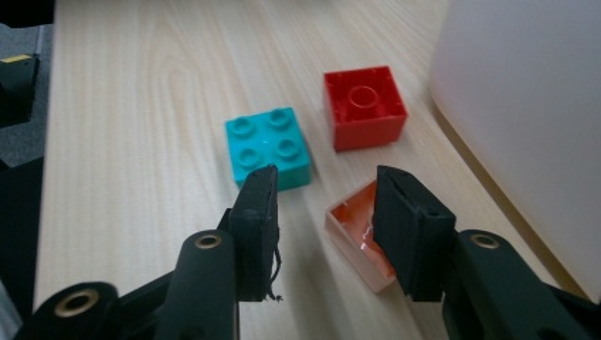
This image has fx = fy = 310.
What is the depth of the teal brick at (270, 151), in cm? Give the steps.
True size: about 3.2 cm
Edge pixels: (229, 160), (305, 144)
Size in the image = sqrt((305 - 229)^2 + (160 - 144)^2) = 78 px
Depth = focal length * true size / size in the image = 310 * 3.2 / 78 = 12.7 cm
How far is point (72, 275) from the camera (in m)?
0.124
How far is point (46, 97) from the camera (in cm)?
100.7
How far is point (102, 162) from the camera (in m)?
0.151
